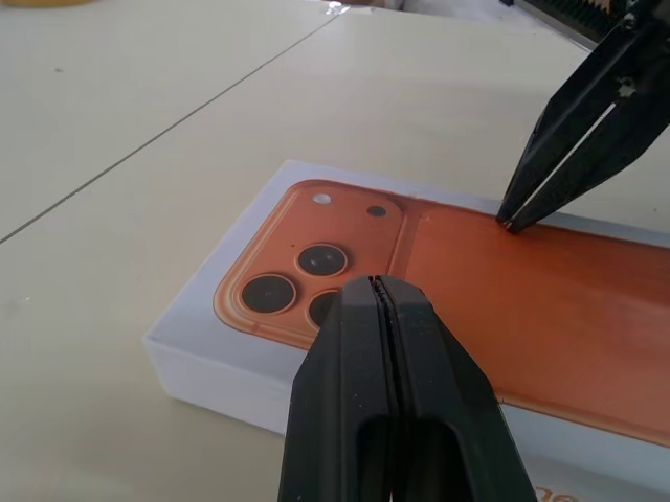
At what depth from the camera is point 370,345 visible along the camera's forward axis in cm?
6.7

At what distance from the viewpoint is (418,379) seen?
62 mm

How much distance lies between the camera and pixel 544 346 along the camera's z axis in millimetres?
106

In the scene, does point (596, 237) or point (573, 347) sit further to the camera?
point (596, 237)

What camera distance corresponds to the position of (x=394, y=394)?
0.195 feet

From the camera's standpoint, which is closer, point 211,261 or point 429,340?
point 429,340

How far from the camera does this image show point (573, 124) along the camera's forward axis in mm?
128

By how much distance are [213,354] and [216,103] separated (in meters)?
0.229

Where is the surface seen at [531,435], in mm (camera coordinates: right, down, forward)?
(42, 40, 88)

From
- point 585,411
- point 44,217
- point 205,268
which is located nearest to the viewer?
point 585,411

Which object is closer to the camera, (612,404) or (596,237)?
(612,404)

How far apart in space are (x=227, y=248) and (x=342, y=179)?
57mm

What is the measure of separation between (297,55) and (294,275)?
308mm

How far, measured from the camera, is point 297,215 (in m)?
0.144

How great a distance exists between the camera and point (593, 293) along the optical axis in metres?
0.122

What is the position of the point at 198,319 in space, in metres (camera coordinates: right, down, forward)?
(-0.036, 0.018, 0.108)

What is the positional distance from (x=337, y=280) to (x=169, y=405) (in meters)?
0.060

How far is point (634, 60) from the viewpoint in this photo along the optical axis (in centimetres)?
11.8

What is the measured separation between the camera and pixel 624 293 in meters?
0.123

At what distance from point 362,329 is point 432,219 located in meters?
0.085

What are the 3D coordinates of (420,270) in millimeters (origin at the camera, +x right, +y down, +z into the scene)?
(26, 6, 128)

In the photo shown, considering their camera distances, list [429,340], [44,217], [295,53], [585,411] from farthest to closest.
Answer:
[295,53], [44,217], [585,411], [429,340]

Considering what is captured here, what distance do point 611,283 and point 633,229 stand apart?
0.033 m
